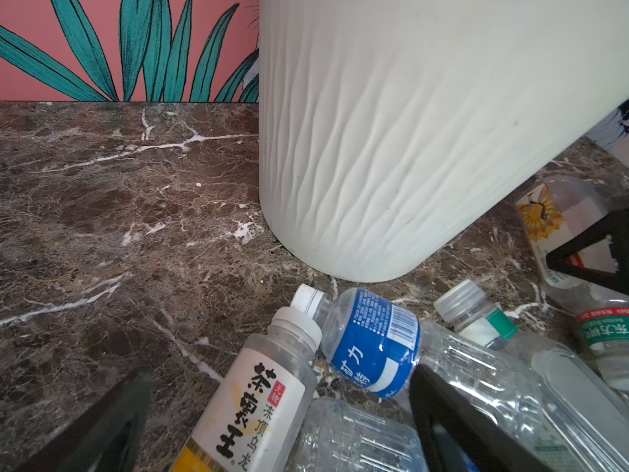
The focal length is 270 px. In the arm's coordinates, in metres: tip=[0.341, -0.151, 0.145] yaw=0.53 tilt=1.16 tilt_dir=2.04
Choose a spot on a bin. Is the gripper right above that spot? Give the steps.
Bin: at (398, 122)
Going straight down, the gripper lands at: (258, 411)
Gap right in the image ≈ 0.057 m
Gap up in the image ≈ 0.102 m
Image right, in the arm's axes = (cos(yaw), sin(yaw)) = (cos(0.53), sin(0.53)) = (0.863, 0.506)
Image up, in the arm's axes = (-sin(yaw), cos(yaw)) = (-0.506, 0.863)
Move = gap right × image right + gap up × image up = 0.057 × (0.863, 0.506) + 0.102 × (-0.506, 0.863) = (-0.002, 0.117) m
Target = tip + move = (0.341, -0.151) + (-0.002, 0.117) = (0.339, -0.034) m
Length of the move = √((-0.002)² + 0.117²) = 0.117 m
Lined up (within 0.02 m)? 0.117 ≥ 0.02, so no
